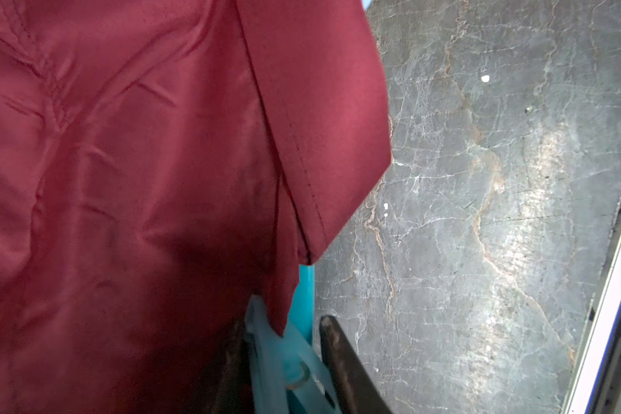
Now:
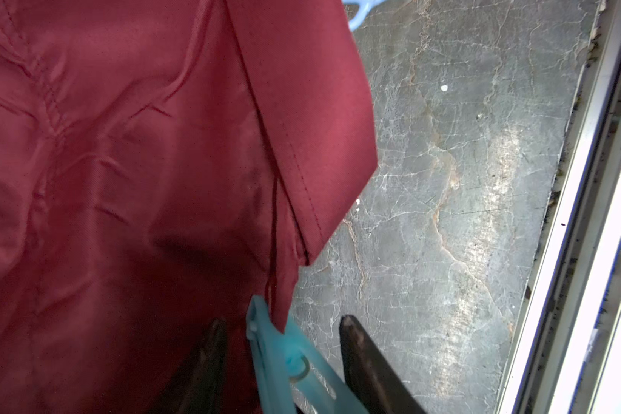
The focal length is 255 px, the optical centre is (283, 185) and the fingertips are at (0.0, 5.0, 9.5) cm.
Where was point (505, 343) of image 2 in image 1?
[565, 372]
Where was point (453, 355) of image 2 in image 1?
[499, 382]
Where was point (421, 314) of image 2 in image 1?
[460, 332]
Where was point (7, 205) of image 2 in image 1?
[18, 208]
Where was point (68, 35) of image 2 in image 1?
[74, 30]
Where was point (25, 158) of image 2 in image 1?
[34, 159]
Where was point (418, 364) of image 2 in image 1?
[456, 390]
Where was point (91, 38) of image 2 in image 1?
[96, 30]
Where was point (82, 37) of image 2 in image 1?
[88, 30]
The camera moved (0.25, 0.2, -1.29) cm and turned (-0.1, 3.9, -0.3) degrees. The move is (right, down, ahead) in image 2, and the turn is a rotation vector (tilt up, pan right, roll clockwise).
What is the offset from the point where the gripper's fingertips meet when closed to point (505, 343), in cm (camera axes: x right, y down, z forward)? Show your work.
Same point in image 1: (565, 372)
Lens distortion: small
With the camera's turn undone = (565, 372) rotated by (0.1, -3.9, 0.3) degrees = (528, 360)
Disparity in x = 528 − 505 = 23 px
Pixels from centre = 528 − 283 = 245 px
Depth = (focal length × move right − pixels from centre × move ahead) ÷ disparity = (255 × 0.25 − 245 × (-1.29)) ÷ 23 = (63.75 − (-316.05)) ÷ 23 = 379.8 ÷ 23 = 16.5 cm
Right of the camera ≈ 14.5 cm
Down from the camera ≈ 9.6 cm
Offset = (right, down, depth) − fingertips = (14.5, 9.6, 16.5) − (0.0, 5.0, 9.5) = (14.5, 4.6, 7.0) cm
Is that point where the fingertips would close? no
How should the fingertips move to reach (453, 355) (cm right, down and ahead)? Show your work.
Same point in image 1: (499, 382)
Lens distortion: small
With the camera's turn undone = (499, 382) rotated by (0.1, -3.9, 0.3) degrees = (470, 372)
Disparity in x = 470 − 453 = 17 px
Pixels from centre = 470 − 283 = 187 px
Depth = (focal length × move right − pixels from centre × move ahead) ÷ disparity = (255 × 0.25 − 187 × (-1.29)) ÷ 17 = (63.75 − (-241.23)) ÷ 17 = 304.98 ÷ 17 = 17.9 cm
Right of the camera ≈ 12.0 cm
Down from the camera ≈ 11.2 cm
Offset = (right, down, depth) − fingertips = (12.0, 11.2, 17.9) − (0.0, 5.0, 9.5) = (12.0, 6.2, 8.4) cm
Is that point where the fingertips would close? no
